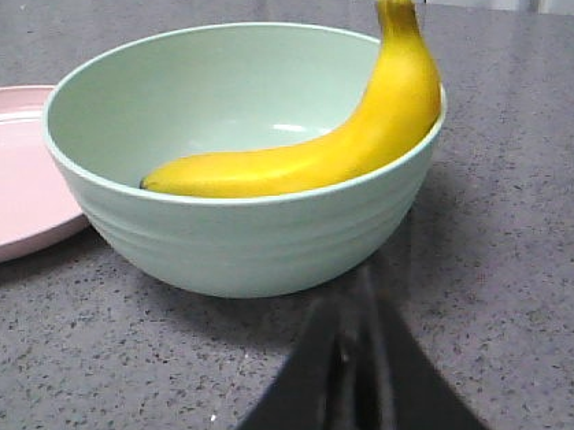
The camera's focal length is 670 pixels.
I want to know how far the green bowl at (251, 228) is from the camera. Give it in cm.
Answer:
The camera is 27.2 cm from the green bowl at (251, 228).
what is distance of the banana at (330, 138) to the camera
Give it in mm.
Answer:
336 mm.
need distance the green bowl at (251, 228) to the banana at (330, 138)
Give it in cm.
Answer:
They're about 8.5 cm apart.
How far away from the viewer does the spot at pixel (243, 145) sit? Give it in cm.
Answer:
Around 43.4 cm.
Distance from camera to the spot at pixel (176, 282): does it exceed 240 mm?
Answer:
yes
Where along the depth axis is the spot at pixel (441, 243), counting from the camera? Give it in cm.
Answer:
It's roughly 39.2 cm from the lens.
